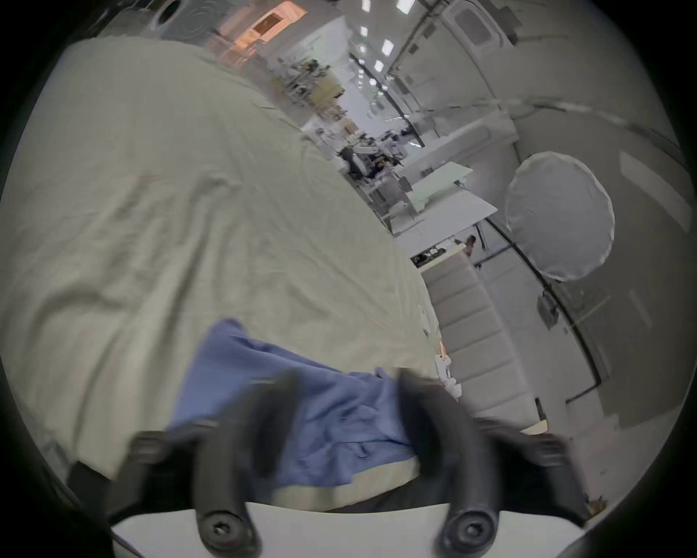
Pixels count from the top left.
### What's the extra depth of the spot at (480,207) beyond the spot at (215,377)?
The spot at (480,207) is more remote from the camera than the spot at (215,377) by 2.53 m.

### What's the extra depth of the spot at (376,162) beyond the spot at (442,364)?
The spot at (376,162) is more remote from the camera than the spot at (442,364) by 3.92 m.

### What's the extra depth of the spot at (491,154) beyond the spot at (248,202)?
The spot at (491,154) is more remote from the camera than the spot at (248,202) by 4.46 m.

